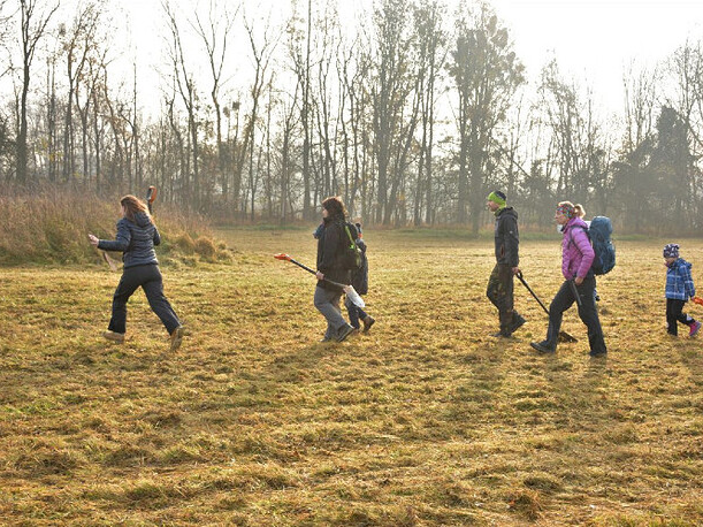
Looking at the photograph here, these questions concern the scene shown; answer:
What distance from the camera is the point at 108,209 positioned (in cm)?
1733

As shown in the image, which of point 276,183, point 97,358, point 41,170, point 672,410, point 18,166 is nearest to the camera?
point 672,410

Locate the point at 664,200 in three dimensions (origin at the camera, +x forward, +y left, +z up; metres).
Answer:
(50.35, -25.41, 5.09)

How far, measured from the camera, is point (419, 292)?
13.4m

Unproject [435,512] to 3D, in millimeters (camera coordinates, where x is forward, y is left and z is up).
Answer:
(3469, -467, -1383)

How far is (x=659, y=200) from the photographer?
50416mm

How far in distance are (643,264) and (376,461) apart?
20.8 meters

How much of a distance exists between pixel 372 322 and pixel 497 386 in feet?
9.67

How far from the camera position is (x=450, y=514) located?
11.3ft

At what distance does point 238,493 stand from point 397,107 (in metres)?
42.9

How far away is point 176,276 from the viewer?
14.5 m

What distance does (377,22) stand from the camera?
43.5 meters

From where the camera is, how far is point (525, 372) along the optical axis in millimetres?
6914

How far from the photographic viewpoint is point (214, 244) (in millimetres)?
18559

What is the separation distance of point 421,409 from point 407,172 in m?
47.4

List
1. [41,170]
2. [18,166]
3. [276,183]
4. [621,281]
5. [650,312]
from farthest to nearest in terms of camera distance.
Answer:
[276,183] → [41,170] → [18,166] → [621,281] → [650,312]

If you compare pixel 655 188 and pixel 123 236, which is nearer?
pixel 123 236

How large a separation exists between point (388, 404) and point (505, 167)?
1727 inches

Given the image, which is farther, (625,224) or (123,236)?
(625,224)

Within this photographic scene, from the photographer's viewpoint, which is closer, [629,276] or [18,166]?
[629,276]

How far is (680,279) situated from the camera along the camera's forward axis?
29.2ft

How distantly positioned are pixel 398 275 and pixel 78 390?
11.5m

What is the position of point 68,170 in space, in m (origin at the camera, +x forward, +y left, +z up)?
(40.27, 18.00, 5.89)
